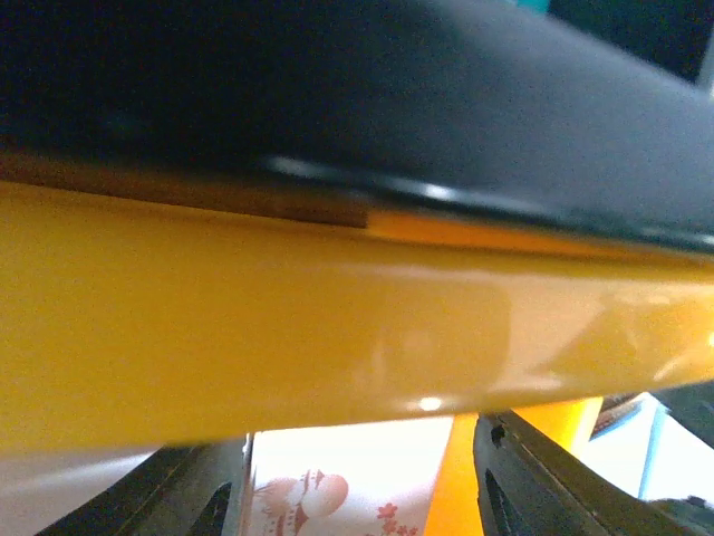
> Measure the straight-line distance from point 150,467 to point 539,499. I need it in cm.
roughly 5.9 centimeters
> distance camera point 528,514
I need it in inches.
roughly 2.8 inches
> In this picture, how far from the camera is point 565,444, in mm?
roughly 106 millimeters
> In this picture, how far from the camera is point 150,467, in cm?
roughly 6.6 centimeters
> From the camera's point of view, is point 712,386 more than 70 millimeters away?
yes
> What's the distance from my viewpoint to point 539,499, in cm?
roughly 6.6 centimeters
